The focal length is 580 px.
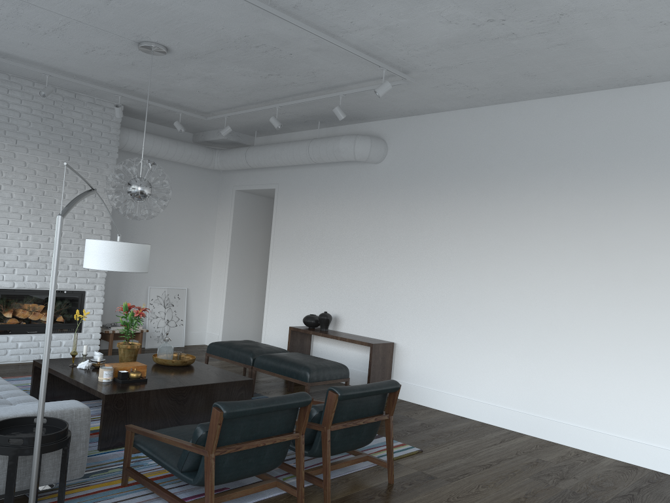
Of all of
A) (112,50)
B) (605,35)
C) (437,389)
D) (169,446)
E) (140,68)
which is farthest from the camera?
(437,389)

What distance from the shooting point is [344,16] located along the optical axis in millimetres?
4170

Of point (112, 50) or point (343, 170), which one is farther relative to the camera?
point (343, 170)

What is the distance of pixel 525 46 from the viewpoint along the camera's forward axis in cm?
442

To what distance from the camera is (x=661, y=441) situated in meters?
4.72

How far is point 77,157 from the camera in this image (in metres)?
7.00

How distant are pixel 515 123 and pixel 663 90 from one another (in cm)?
133

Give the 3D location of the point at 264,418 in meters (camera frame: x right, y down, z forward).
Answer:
(-0.38, 0.91, 3.18)

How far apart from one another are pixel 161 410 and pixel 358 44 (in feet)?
10.6

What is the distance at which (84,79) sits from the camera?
640 centimetres

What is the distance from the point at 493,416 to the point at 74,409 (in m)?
4.00

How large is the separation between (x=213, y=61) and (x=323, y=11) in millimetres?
1672

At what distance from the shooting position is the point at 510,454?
190 inches

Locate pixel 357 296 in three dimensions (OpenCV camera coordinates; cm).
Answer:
(27, 55, 707)

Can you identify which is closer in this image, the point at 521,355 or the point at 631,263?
the point at 631,263

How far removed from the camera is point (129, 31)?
484 cm

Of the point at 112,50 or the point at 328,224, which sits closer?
the point at 112,50

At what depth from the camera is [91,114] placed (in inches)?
279

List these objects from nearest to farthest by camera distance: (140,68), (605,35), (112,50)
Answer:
(605,35) < (112,50) < (140,68)

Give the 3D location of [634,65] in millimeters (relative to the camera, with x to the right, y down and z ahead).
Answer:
(2382, -1476, 4618)

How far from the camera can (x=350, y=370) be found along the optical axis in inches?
277

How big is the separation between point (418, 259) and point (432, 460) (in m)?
2.53

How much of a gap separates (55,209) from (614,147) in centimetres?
603
